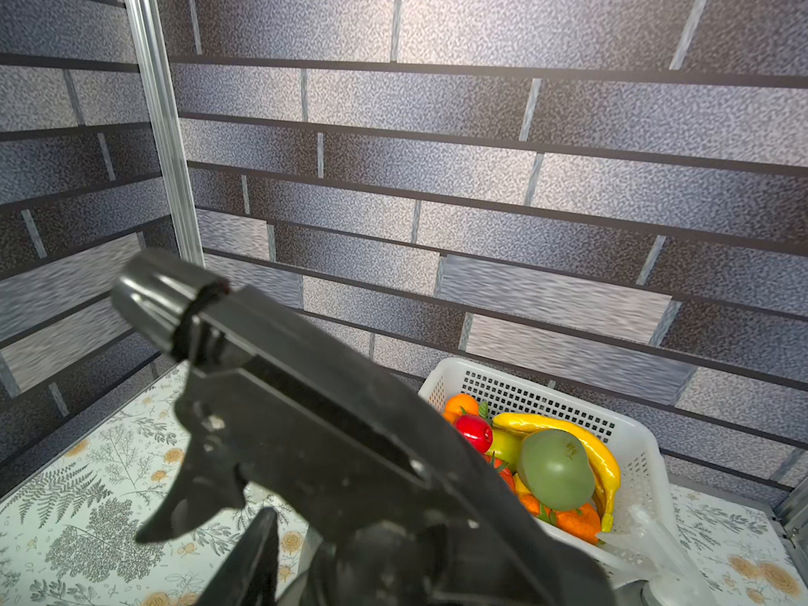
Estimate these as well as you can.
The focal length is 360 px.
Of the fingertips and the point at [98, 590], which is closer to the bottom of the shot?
The point at [98, 590] is nearer the bottom of the shot than the fingertips.
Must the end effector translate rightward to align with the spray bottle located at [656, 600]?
Yep.
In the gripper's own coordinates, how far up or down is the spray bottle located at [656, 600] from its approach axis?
It's 27.3 cm down in the gripper's frame.
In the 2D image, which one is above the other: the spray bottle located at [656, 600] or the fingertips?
The fingertips appear above the spray bottle located at [656, 600] in the 2D image.
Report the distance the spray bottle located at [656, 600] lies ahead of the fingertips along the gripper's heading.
Roughly 12.7 cm ahead of the tips.
